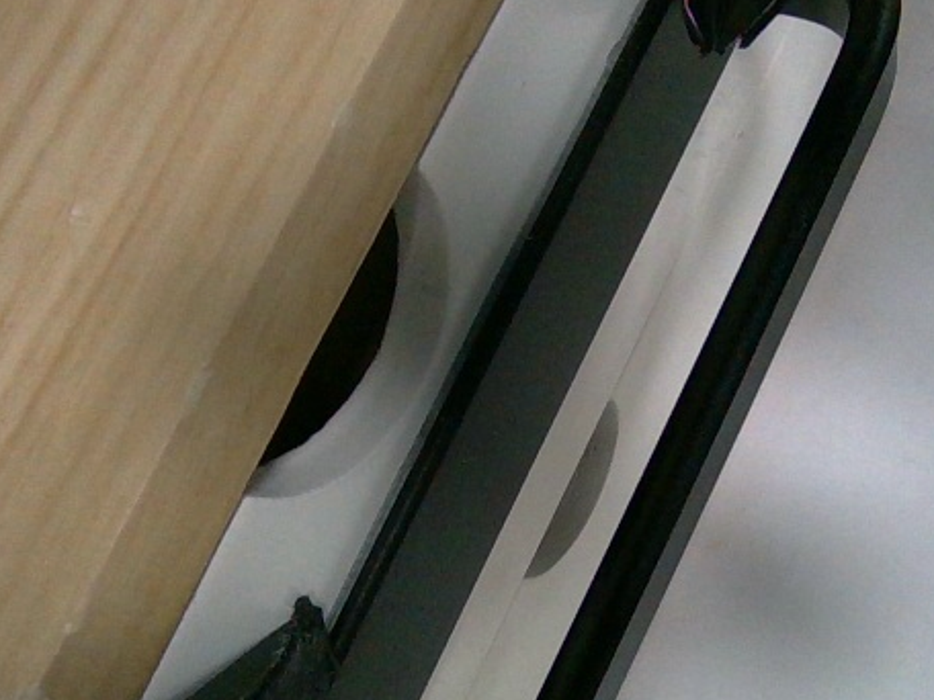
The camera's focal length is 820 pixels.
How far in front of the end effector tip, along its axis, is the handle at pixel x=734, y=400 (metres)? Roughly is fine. 0.02 m
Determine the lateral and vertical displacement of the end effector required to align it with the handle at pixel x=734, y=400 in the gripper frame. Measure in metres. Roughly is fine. 0.01 m to the right, 0.02 m up
